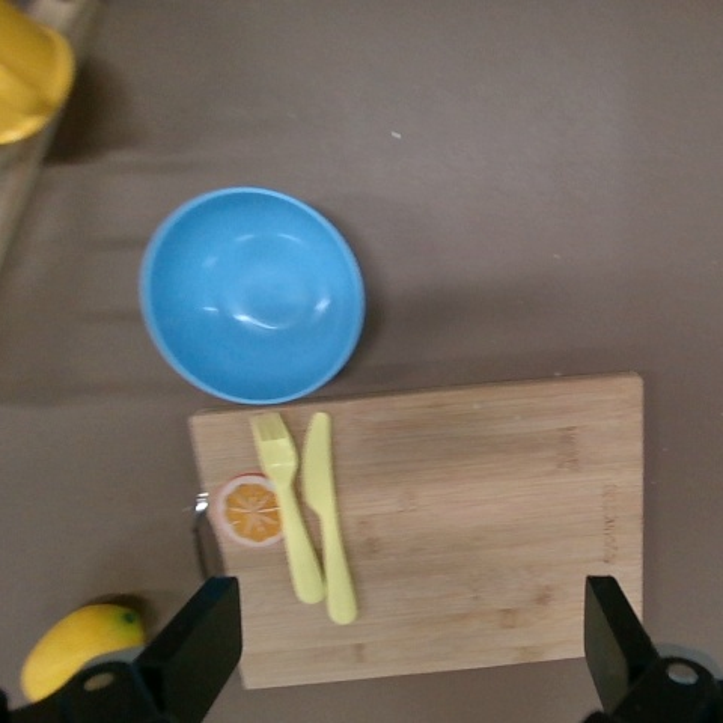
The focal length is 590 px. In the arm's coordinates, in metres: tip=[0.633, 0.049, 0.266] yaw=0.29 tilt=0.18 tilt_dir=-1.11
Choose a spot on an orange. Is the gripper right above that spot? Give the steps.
Orange: pixel (246, 505)
Spot straight below the gripper: (424, 354)
Gap right in the image ~ -0.135 m
Gap up in the image ~ -0.105 m
Image right, in the arm's axes = (cos(yaw), sin(yaw)) = (cos(0.29), sin(0.29)) = (0.958, 0.286)
Image up, in the arm's axes = (-sin(yaw), cos(yaw)) = (-0.286, 0.958)
Move = gap right * image right + gap up * image up = -0.135 * (0.958, 0.286) + (-0.105) * (-0.286, 0.958) = (-0.099, -0.139) m
New position = tip + move = (0.633, 0.049) + (-0.099, -0.139) = (0.534, -0.090) m
Length of the move = sqrt((-0.099)**2 + (-0.139)**2) = 0.171 m
Lined up (within 0.02 m)? 0.171 >= 0.02, so no
